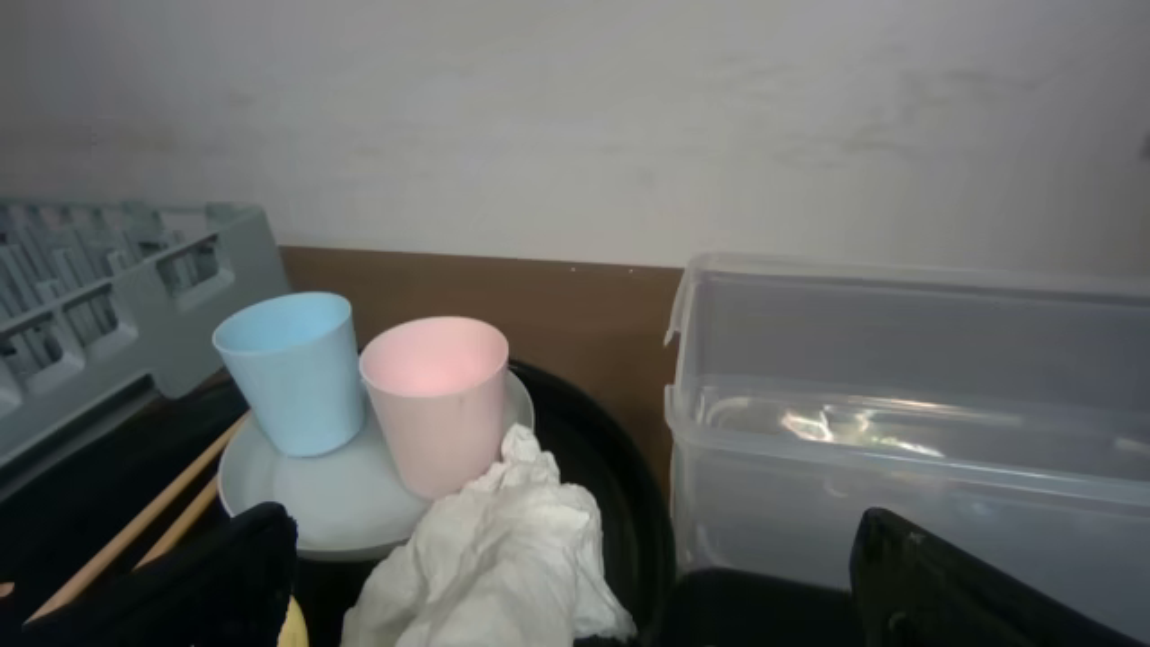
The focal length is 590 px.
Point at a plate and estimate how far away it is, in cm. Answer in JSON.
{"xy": [345, 496], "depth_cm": 33.7}
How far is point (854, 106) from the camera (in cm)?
51.5
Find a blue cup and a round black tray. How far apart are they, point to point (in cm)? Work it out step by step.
Blue cup: pixel (270, 360), depth ≈ 31.5 cm
Round black tray: pixel (78, 504), depth ≈ 33.9 cm
Gap across the image ≈ 15.3 cm
Depth gap = 33.9 - 31.5 = 2.4 cm
Total distance = √(gap across the image² + depth gap²) = √(15.3² + 2.4²) = 15.5 cm
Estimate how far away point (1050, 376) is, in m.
0.36
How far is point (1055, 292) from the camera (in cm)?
33.4
